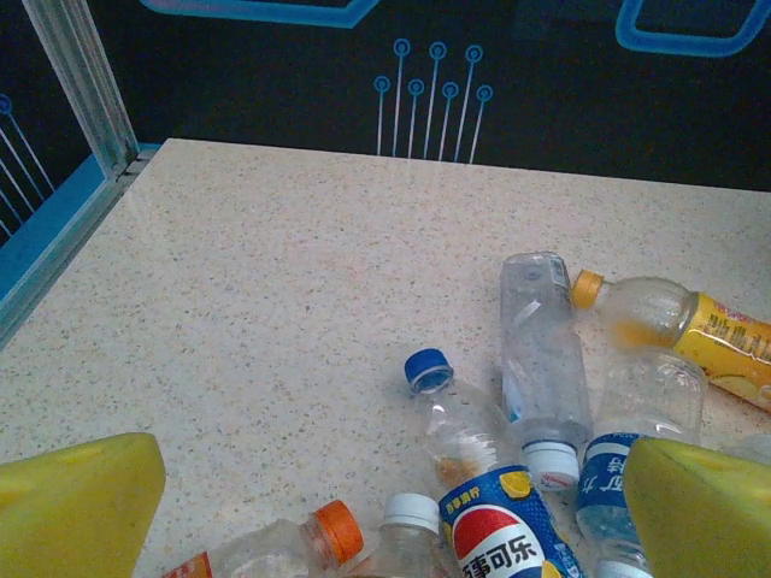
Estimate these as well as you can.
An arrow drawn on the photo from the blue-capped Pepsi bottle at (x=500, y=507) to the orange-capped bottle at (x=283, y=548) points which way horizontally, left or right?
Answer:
left
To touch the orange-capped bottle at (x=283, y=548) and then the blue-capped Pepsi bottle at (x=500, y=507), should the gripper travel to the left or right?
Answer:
right
